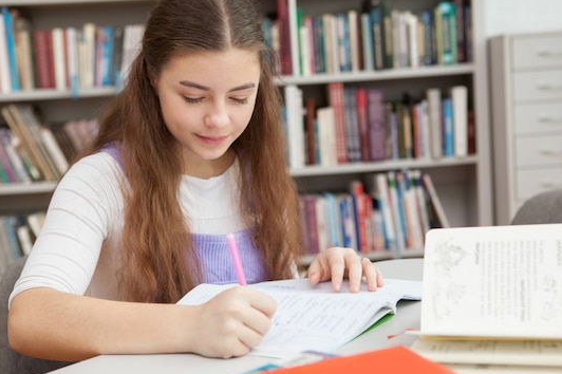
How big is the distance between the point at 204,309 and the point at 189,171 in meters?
0.62

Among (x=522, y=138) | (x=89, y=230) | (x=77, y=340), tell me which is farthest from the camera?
(x=522, y=138)

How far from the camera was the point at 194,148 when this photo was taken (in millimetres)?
1330

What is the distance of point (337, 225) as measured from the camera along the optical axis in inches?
117

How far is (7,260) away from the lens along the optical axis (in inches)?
114

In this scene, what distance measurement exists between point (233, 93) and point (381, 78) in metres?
1.88

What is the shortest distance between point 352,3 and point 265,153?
1799mm

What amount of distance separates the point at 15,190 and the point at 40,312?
80.2 inches

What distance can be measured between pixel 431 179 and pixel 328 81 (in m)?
0.69

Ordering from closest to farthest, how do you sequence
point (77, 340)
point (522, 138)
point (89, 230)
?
point (77, 340) → point (89, 230) → point (522, 138)

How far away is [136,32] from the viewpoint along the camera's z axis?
284 centimetres

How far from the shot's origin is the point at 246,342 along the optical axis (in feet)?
2.83

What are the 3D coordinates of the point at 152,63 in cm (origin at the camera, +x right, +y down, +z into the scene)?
(-24, -23, 136)

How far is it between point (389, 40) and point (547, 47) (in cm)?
60

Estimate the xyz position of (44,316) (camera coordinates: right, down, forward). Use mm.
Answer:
(-312, 171, 971)

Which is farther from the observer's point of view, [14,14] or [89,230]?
[14,14]

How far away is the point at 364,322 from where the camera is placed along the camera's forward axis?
37.2 inches

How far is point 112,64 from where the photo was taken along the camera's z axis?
114 inches

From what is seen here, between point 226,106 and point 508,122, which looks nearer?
point 226,106

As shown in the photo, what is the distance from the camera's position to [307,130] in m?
2.94

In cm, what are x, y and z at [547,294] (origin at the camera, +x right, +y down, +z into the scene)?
(29, 12, 79)

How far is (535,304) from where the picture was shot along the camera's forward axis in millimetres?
784

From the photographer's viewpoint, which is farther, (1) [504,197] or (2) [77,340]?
(1) [504,197]
